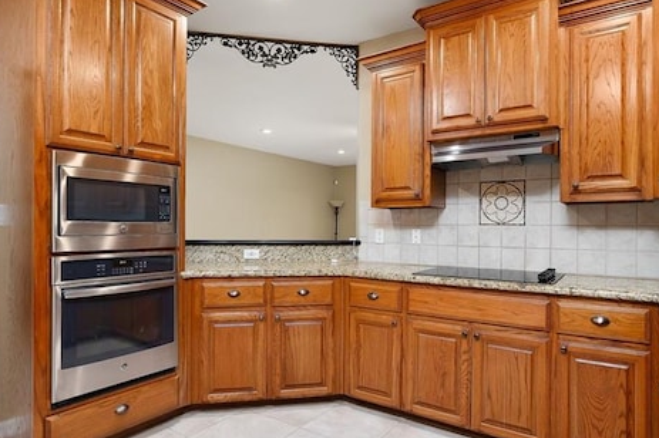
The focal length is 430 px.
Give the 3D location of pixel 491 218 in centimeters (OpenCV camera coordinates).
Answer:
(107, 0, 276)

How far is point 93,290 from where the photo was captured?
2101 millimetres

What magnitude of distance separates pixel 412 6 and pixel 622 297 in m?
2.19

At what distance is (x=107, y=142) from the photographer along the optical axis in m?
2.20

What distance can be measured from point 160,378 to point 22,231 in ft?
3.38

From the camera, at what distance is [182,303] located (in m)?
2.54

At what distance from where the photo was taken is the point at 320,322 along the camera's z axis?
268 cm

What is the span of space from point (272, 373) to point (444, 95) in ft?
6.56

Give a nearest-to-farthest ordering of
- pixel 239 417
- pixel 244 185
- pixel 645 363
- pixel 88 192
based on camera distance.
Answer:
pixel 645 363, pixel 88 192, pixel 239 417, pixel 244 185

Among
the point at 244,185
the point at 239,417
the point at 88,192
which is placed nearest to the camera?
the point at 88,192

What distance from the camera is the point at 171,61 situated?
8.25 ft

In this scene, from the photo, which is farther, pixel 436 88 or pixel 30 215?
pixel 436 88

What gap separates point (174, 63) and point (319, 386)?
7.00ft

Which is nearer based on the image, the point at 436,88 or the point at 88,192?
the point at 88,192

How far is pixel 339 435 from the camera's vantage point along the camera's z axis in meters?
2.29

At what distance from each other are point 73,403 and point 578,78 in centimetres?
299

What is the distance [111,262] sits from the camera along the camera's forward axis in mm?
2186

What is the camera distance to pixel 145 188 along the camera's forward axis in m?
2.35

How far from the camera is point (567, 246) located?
248cm

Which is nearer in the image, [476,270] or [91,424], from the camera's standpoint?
[91,424]

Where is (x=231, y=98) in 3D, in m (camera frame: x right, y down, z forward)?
(-1.11, -1.37, 5.01)

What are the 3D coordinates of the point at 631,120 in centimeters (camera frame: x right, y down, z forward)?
(149, -49, 208)

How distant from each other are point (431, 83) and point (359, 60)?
719mm
